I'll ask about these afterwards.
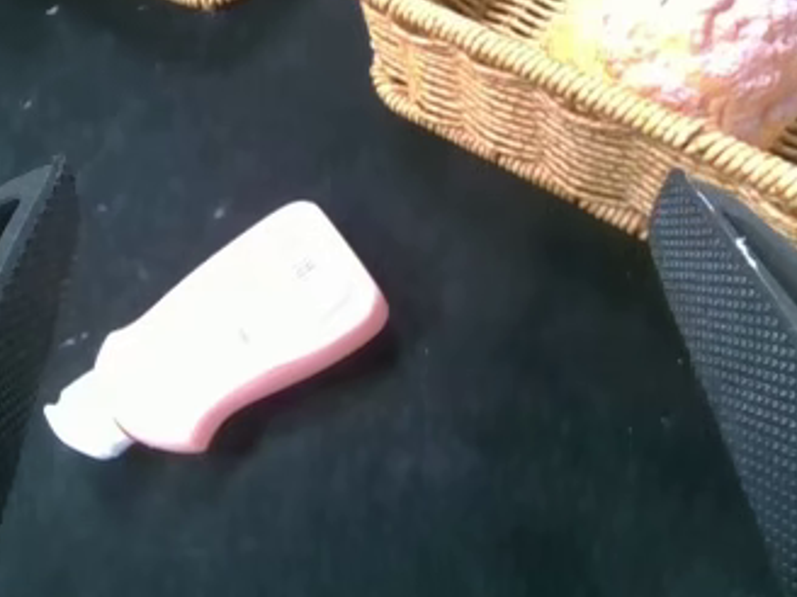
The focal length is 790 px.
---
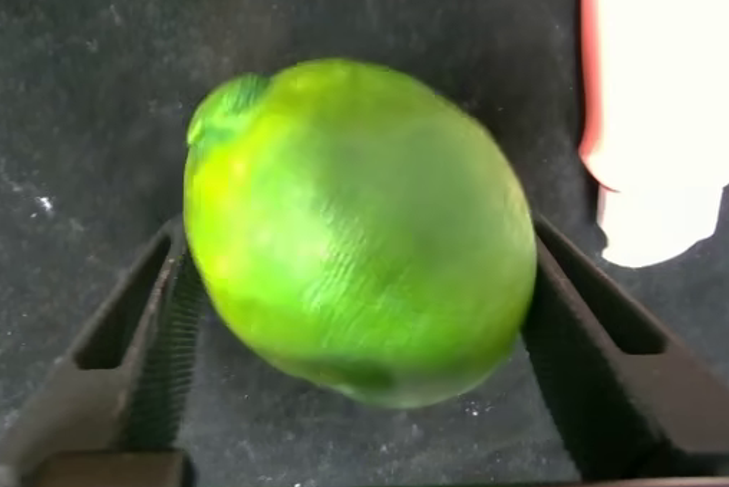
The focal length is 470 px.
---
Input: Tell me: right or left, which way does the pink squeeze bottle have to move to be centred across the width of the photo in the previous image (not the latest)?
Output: right
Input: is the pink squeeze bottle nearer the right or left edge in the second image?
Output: right
